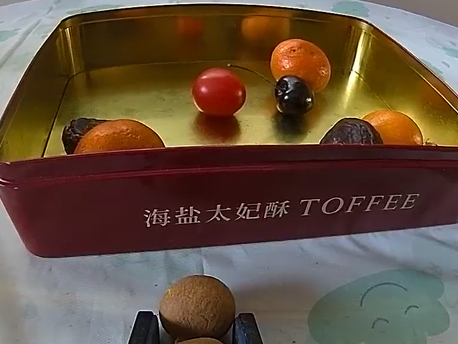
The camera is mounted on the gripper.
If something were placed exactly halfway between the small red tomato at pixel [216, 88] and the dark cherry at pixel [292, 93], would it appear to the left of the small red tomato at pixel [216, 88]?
no
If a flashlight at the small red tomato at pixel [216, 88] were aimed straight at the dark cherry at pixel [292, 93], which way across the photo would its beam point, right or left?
right
